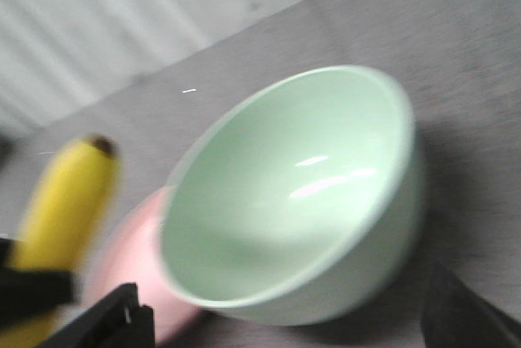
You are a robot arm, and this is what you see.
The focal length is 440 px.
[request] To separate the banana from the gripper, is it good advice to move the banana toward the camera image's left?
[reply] yes
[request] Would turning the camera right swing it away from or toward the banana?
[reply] away from
